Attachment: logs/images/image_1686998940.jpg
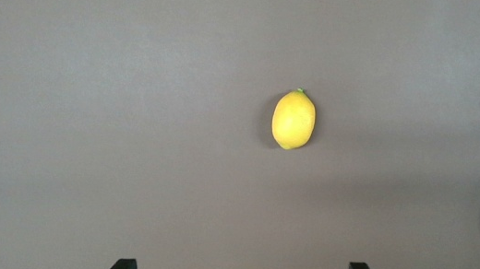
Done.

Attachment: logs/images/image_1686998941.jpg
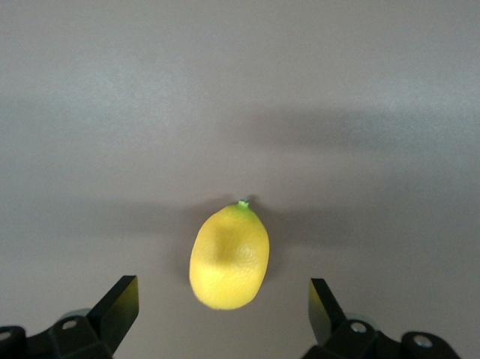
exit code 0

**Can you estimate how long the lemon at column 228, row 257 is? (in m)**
0.087 meters

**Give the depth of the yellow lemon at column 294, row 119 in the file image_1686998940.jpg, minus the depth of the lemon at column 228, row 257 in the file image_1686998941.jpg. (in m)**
0.303 meters

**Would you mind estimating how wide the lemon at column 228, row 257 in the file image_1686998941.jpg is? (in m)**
0.060 meters

